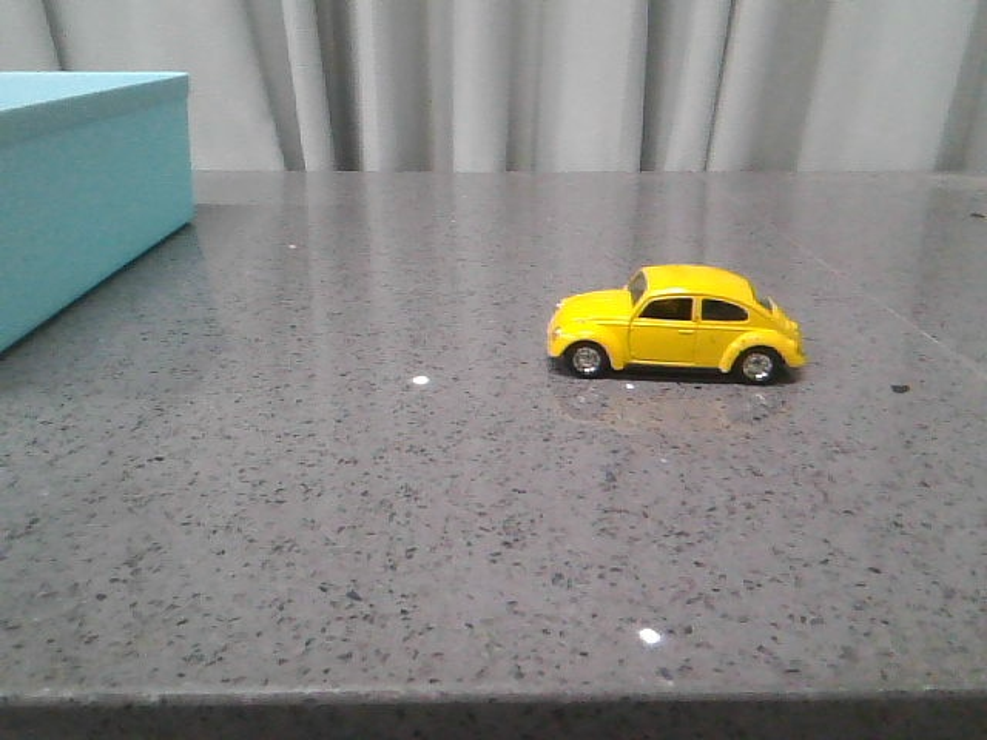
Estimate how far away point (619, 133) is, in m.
0.73
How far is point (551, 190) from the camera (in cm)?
78.7
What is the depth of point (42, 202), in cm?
35.4
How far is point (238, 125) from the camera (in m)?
0.73
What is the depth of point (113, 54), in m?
0.73
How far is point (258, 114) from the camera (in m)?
0.73
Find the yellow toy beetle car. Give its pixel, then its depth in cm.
(711, 318), 30.3 cm
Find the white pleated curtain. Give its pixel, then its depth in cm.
(279, 85), 79.1 cm
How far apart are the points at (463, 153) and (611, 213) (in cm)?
15.9
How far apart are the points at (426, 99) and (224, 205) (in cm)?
24.2
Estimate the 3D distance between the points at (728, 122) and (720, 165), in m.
0.04
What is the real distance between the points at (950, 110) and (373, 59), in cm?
56.3
